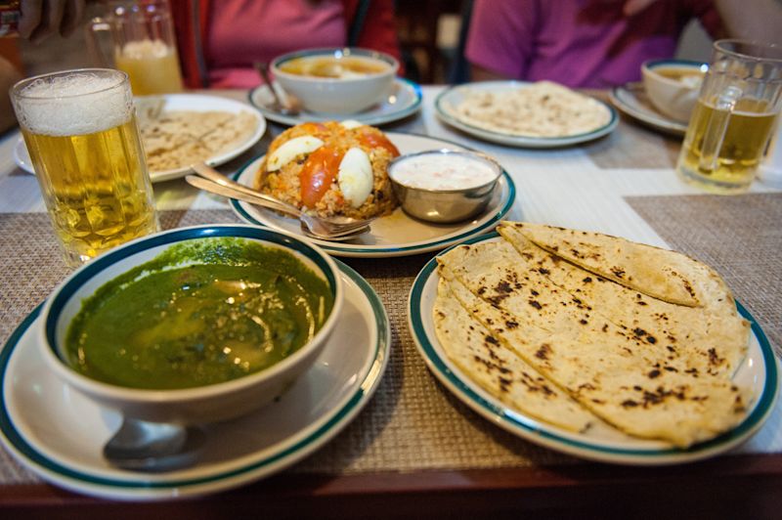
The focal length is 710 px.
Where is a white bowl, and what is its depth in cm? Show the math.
Location: (200, 395)
Edges: (42, 342), (335, 322)
Apparent size = √((335 - 42)² + (342 - 322)²) = 294 px
True size ≈ 15.1 cm
Distance = focal length · true size / apparent size = 710 · 15.1 / 294 = 36.5 cm
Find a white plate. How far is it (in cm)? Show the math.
Location: (393, 224)
Edges: (238, 216), (508, 210)
Apparent size = √((508 - 238)² + (216 - 210)²) = 270 px
True size ≈ 22.1 cm
Distance = focal length · true size / apparent size = 710 · 22.1 / 270 = 58.1 cm
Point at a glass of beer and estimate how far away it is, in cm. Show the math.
Location: (87, 158)
Edges: (62, 72), (112, 246)
Apparent size = √((112 - 62)² + (246 - 72)²) = 181 px
True size ≈ 13.3 cm
Distance = focal length · true size / apparent size = 710 · 13.3 / 181 = 52.2 cm
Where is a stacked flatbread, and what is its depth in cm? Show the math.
Location: (595, 331)
Edges: (440, 284), (748, 390)
Apparent size = √((748 - 440)² + (390 - 284)²) = 326 px
True size ≈ 20.6 cm
Distance = focal length · true size / apparent size = 710 · 20.6 / 326 = 44.9 cm
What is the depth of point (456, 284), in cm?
48.3
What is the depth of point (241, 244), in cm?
46.2
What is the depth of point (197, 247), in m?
0.459
